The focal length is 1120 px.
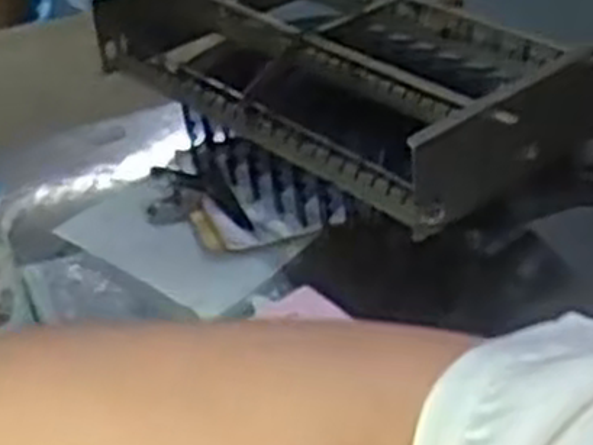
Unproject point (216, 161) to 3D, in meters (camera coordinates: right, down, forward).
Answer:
(-0.056, -0.043, 0.793)

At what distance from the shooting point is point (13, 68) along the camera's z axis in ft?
5.074

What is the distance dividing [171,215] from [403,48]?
202 millimetres

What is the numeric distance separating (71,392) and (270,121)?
312 mm

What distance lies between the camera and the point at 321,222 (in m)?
0.724

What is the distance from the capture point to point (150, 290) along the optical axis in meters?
0.701

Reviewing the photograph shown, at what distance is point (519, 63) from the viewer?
0.744 m

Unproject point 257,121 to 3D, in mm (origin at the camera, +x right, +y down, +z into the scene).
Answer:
(-24, -62, 685)

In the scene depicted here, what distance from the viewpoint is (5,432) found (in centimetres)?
40.0

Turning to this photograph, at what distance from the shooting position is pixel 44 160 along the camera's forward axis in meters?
0.907

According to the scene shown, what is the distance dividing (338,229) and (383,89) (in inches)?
3.78

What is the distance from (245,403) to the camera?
0.371m

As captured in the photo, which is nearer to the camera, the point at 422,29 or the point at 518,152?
the point at 518,152

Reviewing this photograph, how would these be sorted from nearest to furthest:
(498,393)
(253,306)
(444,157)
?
(498,393) < (444,157) < (253,306)

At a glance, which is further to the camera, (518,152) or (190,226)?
(190,226)

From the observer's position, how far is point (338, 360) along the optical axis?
36.6 centimetres

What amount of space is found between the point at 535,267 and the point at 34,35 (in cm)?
101.3

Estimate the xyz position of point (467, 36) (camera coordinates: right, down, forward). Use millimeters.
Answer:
(119, -129, 777)

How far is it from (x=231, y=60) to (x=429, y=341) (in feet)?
1.583

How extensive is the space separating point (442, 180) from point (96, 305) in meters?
0.243

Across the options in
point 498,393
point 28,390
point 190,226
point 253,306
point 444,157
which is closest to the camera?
point 498,393

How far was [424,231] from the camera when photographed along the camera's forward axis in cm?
59.0

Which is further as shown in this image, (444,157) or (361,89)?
(361,89)
